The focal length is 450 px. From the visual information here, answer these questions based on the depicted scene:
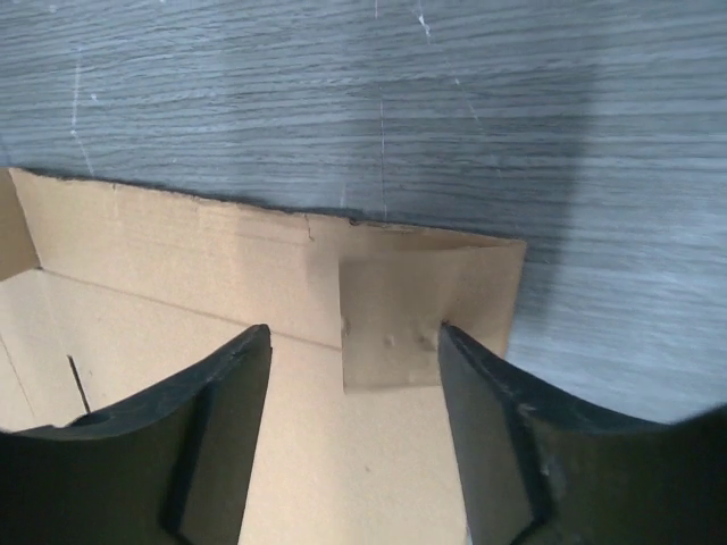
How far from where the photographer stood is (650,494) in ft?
0.148

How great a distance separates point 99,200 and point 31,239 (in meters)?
0.071

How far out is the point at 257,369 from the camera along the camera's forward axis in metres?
0.127

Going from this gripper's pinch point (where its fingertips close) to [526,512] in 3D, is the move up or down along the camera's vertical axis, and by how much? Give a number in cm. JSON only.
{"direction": "down", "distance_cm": 1.9}

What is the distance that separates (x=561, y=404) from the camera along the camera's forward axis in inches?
3.11

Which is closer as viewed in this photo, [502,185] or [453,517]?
[502,185]

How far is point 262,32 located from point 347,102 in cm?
3.7

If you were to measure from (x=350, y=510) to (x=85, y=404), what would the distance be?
0.196 m

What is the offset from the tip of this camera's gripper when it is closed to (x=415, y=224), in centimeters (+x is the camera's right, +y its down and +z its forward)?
(2.2, -3.6, 0.3)

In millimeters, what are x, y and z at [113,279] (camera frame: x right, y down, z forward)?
(-127, 1, 230)

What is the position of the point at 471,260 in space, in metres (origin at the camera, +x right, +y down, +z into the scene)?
(0.037, -0.006, 0.143)

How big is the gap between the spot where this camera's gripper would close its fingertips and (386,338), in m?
0.014

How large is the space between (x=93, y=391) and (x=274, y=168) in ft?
0.709

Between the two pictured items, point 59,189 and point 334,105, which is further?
point 59,189

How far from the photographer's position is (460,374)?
113 millimetres

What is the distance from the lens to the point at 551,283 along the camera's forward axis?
14.3 centimetres

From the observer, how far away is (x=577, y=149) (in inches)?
4.89

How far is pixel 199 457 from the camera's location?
0.082 metres

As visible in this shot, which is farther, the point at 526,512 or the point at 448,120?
the point at 448,120

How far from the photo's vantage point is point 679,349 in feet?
0.443

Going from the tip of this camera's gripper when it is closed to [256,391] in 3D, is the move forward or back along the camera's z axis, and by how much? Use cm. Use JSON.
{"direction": "back", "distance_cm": 2.4}

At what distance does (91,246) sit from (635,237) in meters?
0.238

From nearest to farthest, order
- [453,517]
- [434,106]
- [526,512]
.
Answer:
[526,512]
[434,106]
[453,517]

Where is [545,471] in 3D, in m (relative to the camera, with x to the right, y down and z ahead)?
(0.027, 0.027, 0.062)

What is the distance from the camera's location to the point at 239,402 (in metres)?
0.109

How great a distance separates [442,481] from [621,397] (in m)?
0.086

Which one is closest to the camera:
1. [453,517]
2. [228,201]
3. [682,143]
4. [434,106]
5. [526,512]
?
[526,512]
